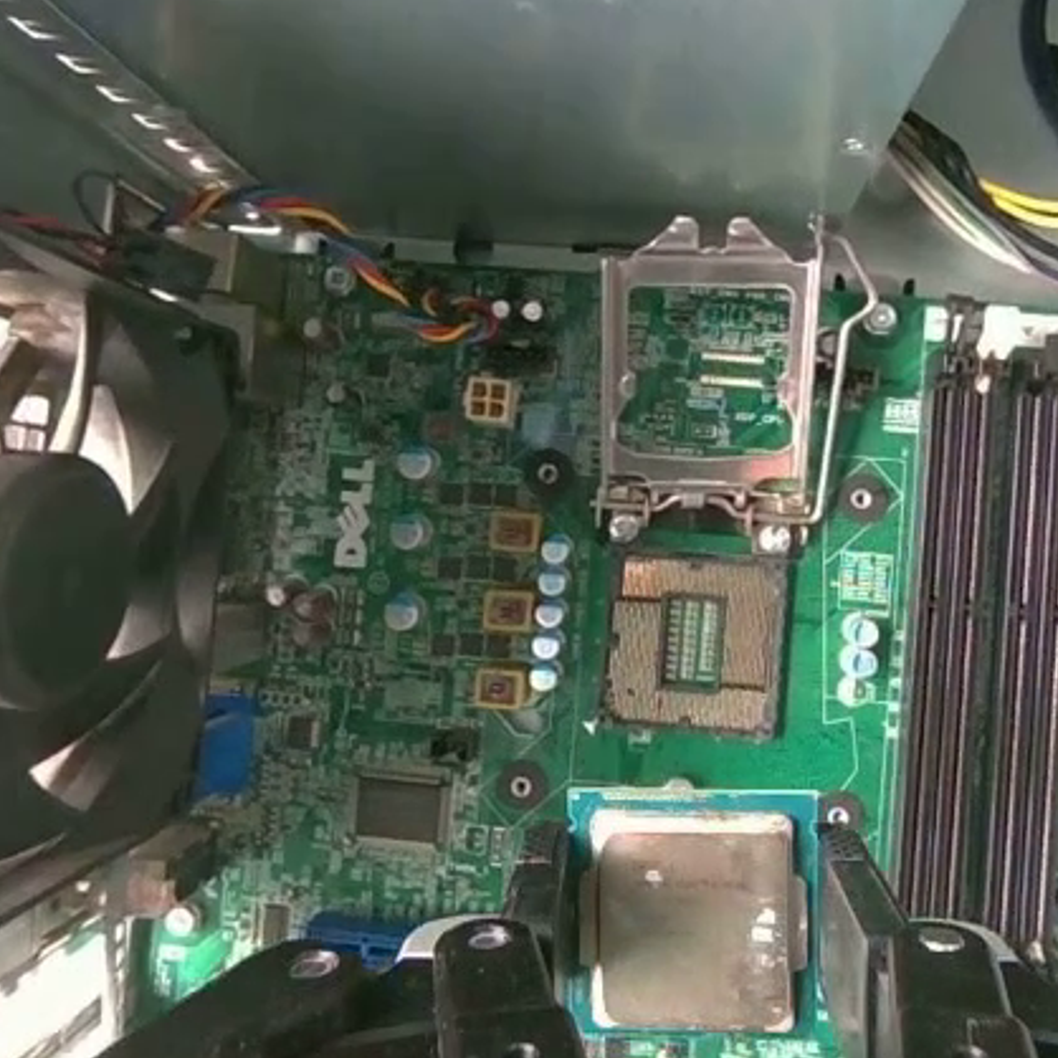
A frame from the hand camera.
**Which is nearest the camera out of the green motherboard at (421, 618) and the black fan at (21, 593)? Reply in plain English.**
Pretty sure it's the black fan.

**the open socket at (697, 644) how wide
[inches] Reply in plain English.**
Best guess: 1.6 in.

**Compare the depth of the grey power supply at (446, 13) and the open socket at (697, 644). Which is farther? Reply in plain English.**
That would be the open socket.

